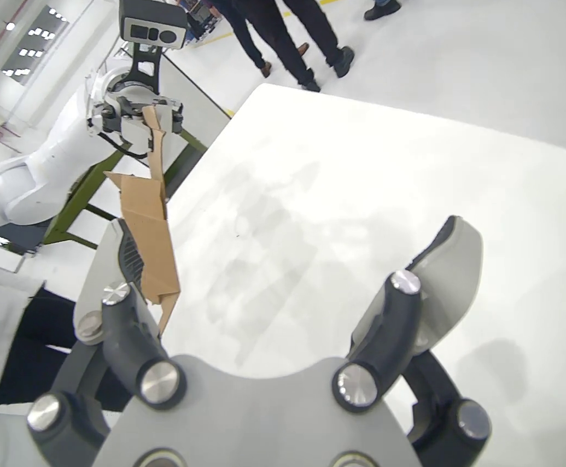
Which object, the spot at 5,208 or the spot at 173,399, has more distance to the camera?
(A) the spot at 5,208
(B) the spot at 173,399
Answer: A
What depth would a depth sensor at the camera report for the spot at 100,320?
(A) 6 centimeters
(B) 8 centimeters
Answer: B
Compare the spot at 34,32 with the spot at 250,114: which one is closer to the camera?
(A) the spot at 34,32
(B) the spot at 250,114
Answer: B
Estimate how far from the lens the spot at 353,72 is.
(A) 149 centimeters
(B) 343 centimeters
(C) 226 centimeters
(D) 98 centimeters
Answer: A
